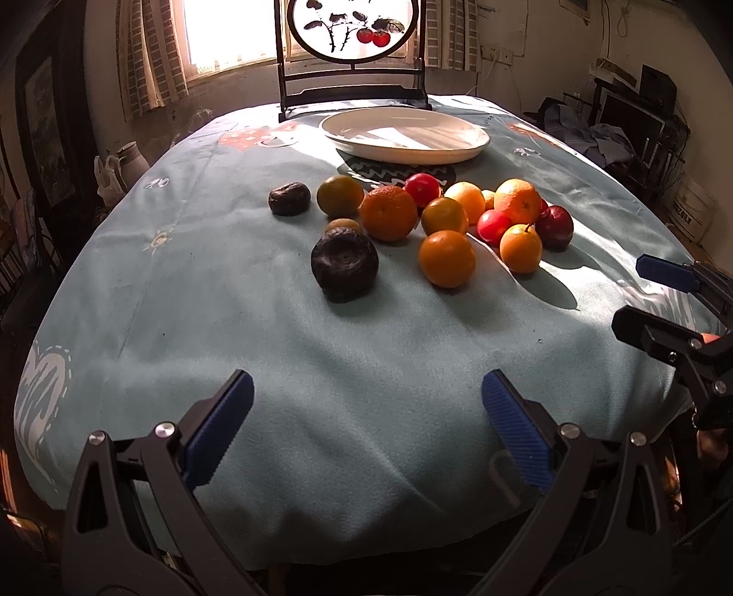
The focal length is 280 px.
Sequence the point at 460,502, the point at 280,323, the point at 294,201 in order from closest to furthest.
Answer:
the point at 460,502
the point at 280,323
the point at 294,201

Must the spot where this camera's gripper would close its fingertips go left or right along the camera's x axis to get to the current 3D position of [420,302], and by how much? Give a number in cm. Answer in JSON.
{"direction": "right", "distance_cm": 3.5}

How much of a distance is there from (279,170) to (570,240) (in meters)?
0.342

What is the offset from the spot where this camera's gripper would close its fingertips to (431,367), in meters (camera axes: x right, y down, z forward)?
(0.033, 0.004, 0.007)

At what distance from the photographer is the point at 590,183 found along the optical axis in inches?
13.14

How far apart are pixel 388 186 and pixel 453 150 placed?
143mm

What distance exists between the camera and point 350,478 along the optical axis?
0.331 feet

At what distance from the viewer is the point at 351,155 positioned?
1.131 ft

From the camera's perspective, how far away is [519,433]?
0.074 metres

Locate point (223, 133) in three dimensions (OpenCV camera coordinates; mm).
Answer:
(-293, -323, 458)

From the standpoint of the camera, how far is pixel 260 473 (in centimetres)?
10.1

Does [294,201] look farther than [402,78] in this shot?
No

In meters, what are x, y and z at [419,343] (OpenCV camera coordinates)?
(0.030, 0.029, 0.155)

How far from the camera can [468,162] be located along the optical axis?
0.345 meters

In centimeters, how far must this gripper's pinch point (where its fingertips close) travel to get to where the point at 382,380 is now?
1.2

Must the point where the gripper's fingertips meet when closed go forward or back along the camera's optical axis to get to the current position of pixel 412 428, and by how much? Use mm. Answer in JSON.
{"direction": "back", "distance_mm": 18}

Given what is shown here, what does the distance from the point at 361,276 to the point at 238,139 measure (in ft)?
1.429

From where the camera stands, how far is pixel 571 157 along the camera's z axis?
41.3cm

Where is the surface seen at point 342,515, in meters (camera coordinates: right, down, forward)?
(-0.010, 0.094, 0.091)

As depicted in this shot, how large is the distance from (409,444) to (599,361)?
0.423 ft

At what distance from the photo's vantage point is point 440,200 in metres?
0.205

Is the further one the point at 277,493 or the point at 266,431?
the point at 266,431

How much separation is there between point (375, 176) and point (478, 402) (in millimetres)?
273

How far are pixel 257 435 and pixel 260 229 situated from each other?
0.184 meters

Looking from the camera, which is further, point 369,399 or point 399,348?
point 399,348

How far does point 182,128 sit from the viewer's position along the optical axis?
3.136 ft

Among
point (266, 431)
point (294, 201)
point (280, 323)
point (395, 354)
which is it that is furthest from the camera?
point (294, 201)
